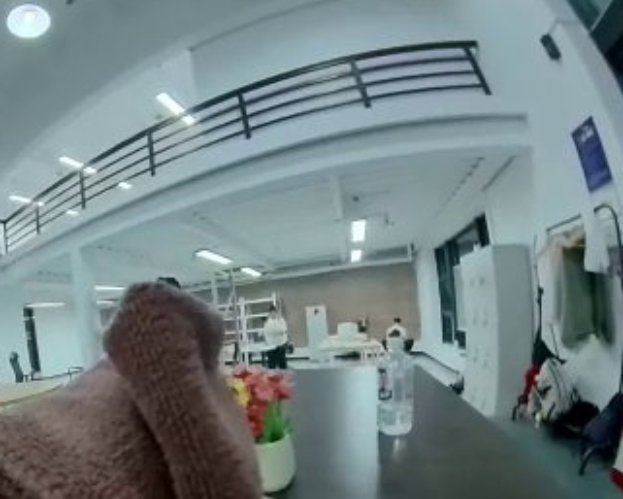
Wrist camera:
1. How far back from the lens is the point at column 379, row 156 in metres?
3.02 metres
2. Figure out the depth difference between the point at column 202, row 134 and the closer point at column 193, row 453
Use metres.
3.45 metres
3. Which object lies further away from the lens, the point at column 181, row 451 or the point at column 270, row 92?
the point at column 270, row 92
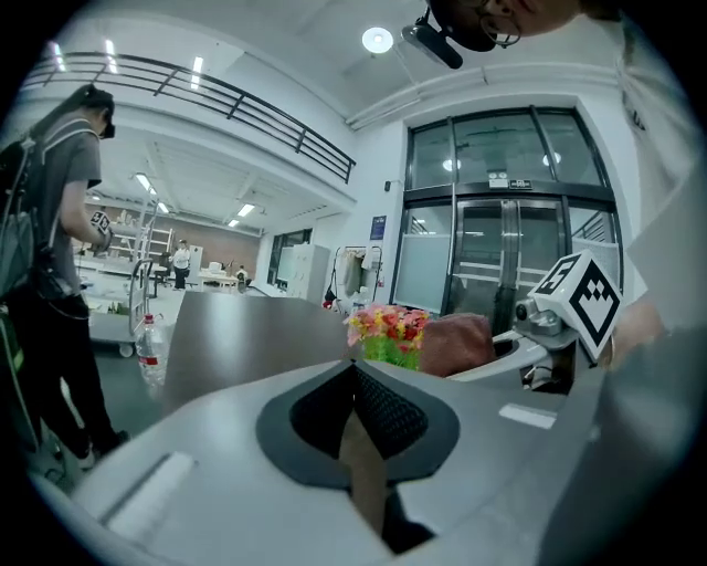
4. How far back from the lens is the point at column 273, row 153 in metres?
2.04 metres
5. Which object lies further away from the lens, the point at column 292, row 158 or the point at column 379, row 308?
the point at column 292, row 158
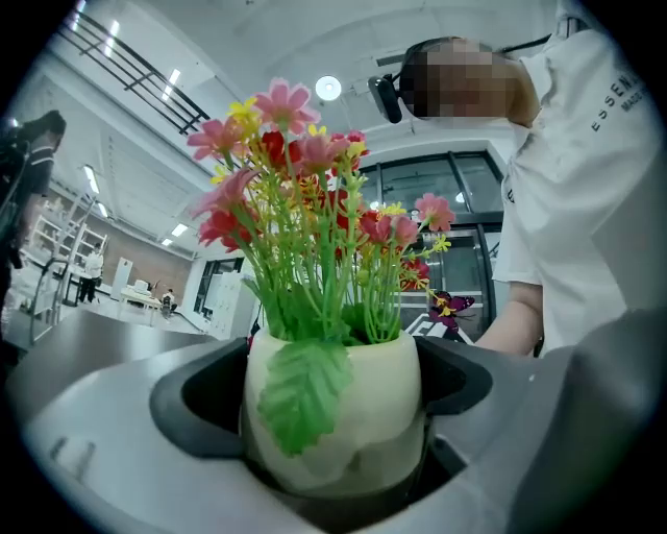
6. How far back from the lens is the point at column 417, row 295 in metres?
2.21 metres
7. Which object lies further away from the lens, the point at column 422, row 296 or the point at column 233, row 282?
the point at column 233, row 282
